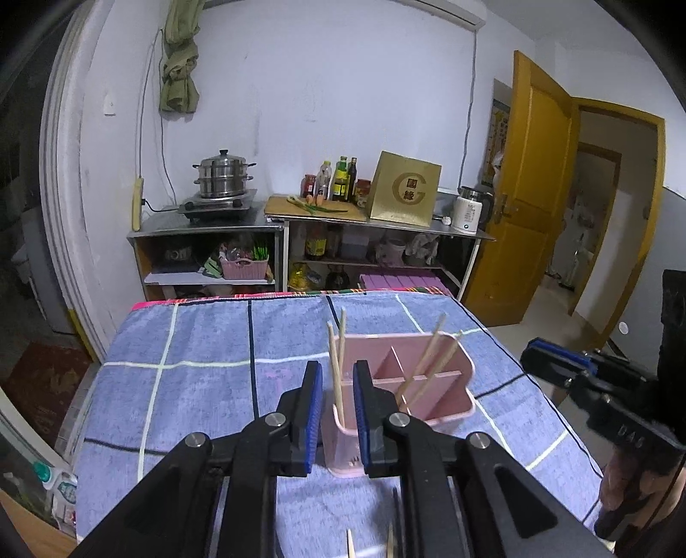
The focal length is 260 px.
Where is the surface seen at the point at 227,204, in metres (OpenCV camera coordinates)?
(-0.476, -0.405, 0.993)

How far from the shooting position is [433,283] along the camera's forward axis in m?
1.559

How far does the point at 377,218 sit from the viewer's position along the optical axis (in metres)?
1.153

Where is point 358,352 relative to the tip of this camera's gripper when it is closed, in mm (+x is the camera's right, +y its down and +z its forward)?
(19, 21, 147)

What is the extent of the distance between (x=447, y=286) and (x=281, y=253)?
104.4cm

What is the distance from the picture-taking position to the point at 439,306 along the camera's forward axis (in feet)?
1.964

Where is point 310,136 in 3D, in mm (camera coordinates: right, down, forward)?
(-165, -910, 1255)

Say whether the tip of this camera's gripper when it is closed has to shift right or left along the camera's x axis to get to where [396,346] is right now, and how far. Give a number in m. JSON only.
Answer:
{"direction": "right", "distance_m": 0.062}

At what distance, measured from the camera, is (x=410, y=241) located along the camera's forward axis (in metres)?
1.555

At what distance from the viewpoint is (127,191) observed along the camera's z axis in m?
0.780

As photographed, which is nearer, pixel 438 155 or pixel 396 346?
pixel 396 346

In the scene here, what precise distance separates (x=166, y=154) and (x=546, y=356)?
68.25 inches

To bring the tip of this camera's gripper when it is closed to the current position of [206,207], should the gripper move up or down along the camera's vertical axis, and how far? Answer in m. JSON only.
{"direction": "up", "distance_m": 0.430}

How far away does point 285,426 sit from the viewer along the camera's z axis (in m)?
0.076

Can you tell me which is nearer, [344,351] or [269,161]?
[344,351]

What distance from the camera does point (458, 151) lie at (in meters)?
1.400

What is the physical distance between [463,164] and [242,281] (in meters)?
1.543

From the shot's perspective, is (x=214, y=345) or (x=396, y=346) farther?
(x=214, y=345)

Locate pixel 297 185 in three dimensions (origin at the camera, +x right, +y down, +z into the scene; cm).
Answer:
(-24.3, -65.7, 139.2)

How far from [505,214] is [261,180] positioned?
1.429m

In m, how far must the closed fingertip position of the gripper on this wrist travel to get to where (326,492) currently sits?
0.209

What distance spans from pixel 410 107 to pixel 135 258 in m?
1.701

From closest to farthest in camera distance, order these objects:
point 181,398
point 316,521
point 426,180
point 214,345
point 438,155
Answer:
point 316,521
point 181,398
point 214,345
point 426,180
point 438,155

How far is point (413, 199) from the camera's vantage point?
1098mm

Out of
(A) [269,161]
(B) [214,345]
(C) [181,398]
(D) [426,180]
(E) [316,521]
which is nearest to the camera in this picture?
(E) [316,521]

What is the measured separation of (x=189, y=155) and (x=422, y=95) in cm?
141.1

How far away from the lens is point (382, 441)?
7.1 centimetres
